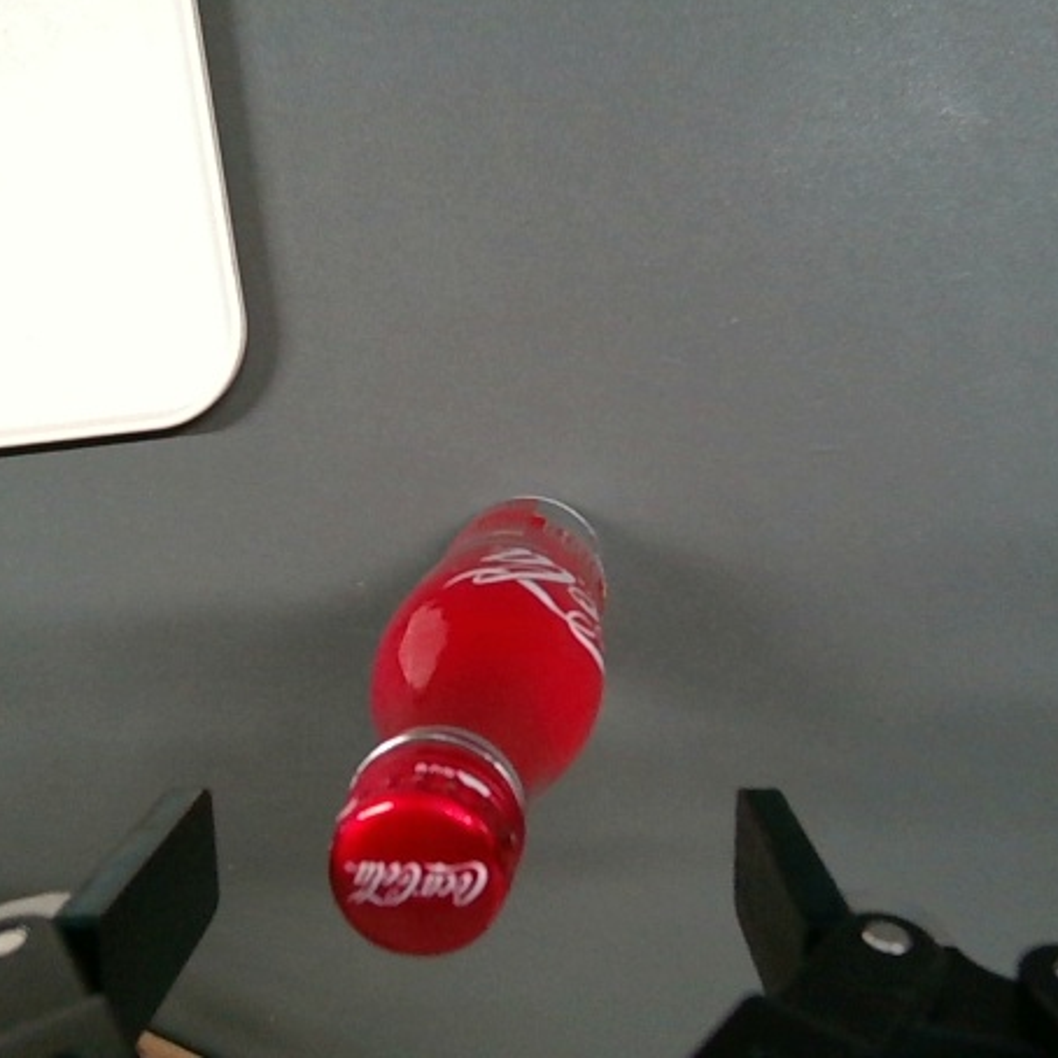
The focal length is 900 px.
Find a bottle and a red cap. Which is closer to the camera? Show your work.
Bottle: at (488, 674), depth: about 16.9 cm
Red cap: at (429, 830), depth: about 12.9 cm
Compare the depths: 12.9 < 16.9
Answer: red cap
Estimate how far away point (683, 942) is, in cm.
31.6
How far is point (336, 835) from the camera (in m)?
0.133
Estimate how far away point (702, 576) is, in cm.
29.8
